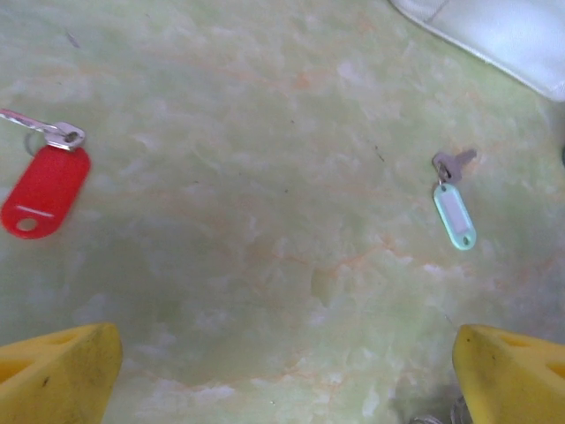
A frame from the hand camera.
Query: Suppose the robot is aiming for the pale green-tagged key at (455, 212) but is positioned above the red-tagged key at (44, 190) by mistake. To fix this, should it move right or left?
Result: Right
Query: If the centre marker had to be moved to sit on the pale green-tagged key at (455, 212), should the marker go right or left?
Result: Right
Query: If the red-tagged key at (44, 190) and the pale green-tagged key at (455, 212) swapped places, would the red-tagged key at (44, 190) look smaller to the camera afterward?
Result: Yes
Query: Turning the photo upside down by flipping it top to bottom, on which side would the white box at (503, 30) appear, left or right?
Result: Right
